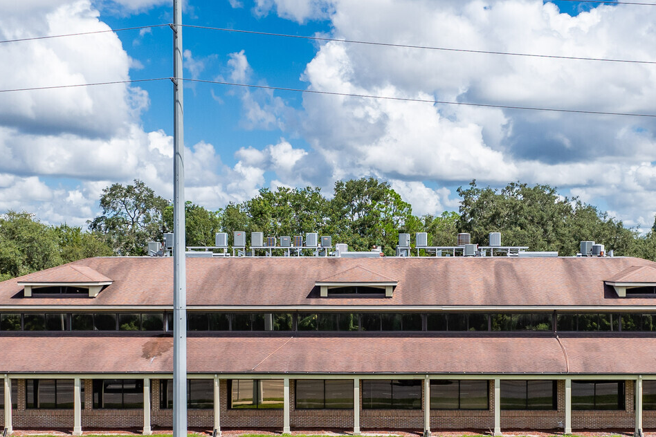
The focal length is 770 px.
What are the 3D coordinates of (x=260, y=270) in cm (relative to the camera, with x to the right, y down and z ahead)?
(-395, 320, 4625)

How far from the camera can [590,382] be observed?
38.9m

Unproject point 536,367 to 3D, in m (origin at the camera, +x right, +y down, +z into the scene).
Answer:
(10.39, 7.44, 37.40)

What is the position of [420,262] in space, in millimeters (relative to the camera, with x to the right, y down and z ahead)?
(5605, 2721, 46409)

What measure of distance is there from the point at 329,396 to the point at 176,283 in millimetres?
13056

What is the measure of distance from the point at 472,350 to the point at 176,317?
16.7m

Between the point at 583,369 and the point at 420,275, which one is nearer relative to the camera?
the point at 583,369

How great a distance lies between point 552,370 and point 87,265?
27.6m

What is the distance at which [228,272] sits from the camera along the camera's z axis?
46180 millimetres

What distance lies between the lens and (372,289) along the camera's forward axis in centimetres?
4277

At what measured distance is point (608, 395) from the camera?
38.8 m

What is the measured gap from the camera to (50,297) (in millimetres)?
44144

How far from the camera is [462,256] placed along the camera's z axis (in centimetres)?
4794

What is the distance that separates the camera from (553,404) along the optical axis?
38.7 metres

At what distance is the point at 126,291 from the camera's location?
4431 cm

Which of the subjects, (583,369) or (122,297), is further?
(122,297)

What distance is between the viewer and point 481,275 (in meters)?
44.2

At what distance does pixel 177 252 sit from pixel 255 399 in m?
12.8

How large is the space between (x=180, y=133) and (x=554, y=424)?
23.4 meters

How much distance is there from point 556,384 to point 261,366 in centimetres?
1517

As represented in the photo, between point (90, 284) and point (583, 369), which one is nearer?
point (583, 369)
